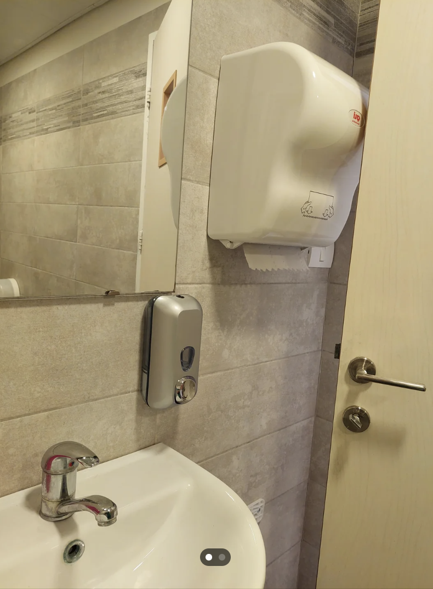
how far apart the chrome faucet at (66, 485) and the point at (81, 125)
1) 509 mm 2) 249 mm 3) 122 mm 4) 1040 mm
1
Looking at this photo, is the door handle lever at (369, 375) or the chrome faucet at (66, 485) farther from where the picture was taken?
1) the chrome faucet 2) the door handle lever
2
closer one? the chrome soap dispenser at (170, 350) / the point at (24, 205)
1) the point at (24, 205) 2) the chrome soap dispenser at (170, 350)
1
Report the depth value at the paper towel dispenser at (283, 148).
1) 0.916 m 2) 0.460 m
1
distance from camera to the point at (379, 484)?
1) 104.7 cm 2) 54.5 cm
1
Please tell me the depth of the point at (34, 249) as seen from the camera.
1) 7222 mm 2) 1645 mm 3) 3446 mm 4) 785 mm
4
